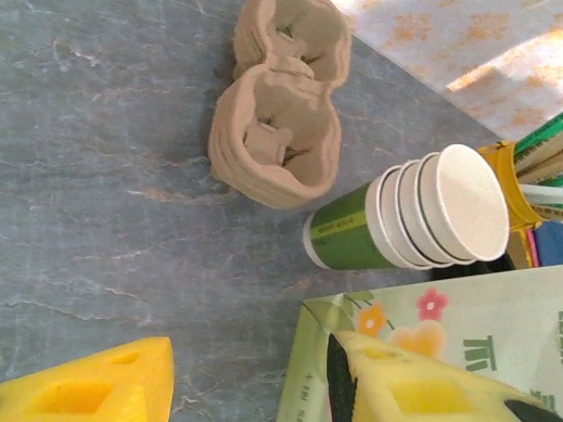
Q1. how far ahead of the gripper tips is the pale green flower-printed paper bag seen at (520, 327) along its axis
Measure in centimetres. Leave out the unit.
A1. 10.2

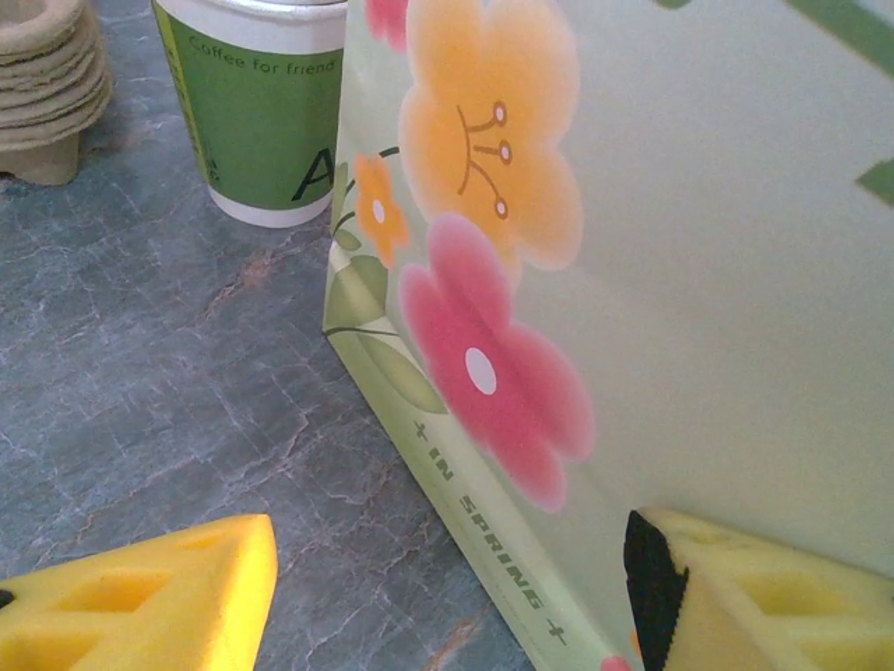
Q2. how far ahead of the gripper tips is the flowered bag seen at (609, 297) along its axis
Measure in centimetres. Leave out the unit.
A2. 1.4

